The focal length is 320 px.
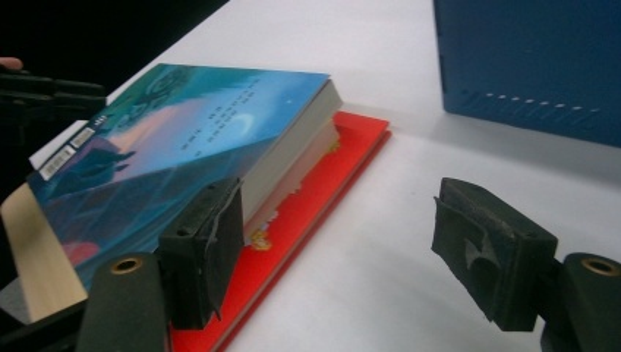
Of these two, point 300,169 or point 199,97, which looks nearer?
point 300,169

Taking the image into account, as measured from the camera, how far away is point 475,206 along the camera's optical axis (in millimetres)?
79

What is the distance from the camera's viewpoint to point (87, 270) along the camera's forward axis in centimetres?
16.8

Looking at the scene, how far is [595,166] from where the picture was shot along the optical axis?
0.477 ft

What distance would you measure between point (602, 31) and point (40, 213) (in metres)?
0.445

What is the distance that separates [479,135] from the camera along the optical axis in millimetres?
180

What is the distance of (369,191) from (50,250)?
11.01 inches

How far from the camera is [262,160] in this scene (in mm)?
169

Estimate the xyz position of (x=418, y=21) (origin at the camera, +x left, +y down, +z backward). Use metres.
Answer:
(-0.096, -0.138, -0.282)

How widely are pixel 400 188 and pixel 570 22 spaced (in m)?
0.100

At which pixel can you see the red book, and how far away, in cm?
[322, 192], 18.5 cm

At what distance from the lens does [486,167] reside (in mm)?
165

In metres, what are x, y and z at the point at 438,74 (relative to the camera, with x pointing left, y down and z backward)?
(-0.092, -0.073, -0.226)

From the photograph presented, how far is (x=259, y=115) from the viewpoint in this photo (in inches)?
7.53

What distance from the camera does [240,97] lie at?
0.214 meters

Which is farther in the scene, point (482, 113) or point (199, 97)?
point (199, 97)

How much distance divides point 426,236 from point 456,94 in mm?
87
